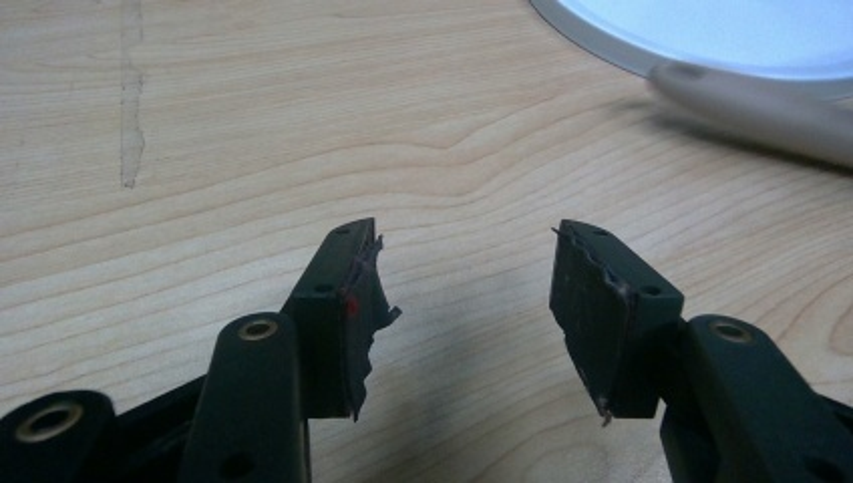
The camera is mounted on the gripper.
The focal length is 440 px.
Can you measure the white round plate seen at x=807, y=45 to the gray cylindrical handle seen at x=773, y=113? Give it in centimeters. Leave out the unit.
7.1
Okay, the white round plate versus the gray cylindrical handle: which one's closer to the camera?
gray cylindrical handle
